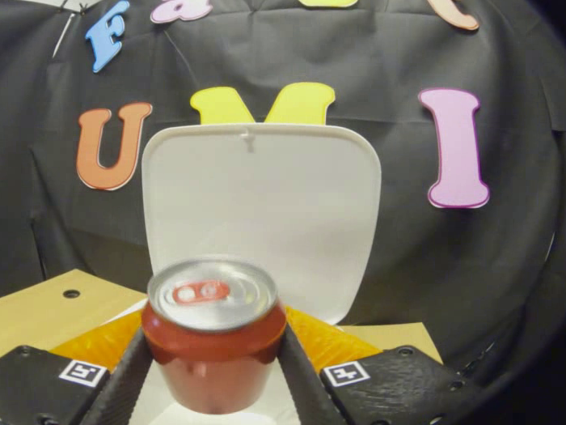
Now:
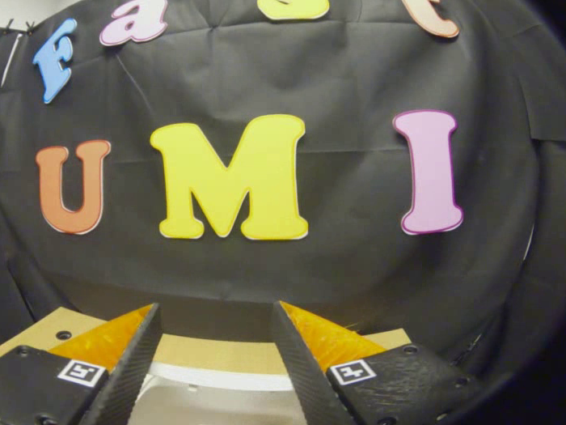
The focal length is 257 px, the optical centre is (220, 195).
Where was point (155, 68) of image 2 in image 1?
[200, 42]
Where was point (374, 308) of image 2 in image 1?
[398, 289]
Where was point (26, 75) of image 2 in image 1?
[77, 48]
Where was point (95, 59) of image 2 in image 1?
[144, 34]
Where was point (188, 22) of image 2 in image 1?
[232, 5]
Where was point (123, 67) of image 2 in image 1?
[170, 41]
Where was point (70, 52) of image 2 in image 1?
[122, 28]
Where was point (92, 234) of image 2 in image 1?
[122, 190]
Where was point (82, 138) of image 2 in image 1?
[125, 101]
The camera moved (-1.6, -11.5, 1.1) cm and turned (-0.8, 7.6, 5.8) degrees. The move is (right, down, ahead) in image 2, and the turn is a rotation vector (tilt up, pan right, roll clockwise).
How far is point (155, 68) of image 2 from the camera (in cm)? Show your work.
Match in image 1: (200, 42)
Lens distortion: too large to triangulate
Estimated depth ≈ 56.6 cm
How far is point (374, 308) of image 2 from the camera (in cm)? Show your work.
Match in image 1: (398, 289)
Lens distortion: too large to triangulate
Estimated depth ≈ 50.9 cm
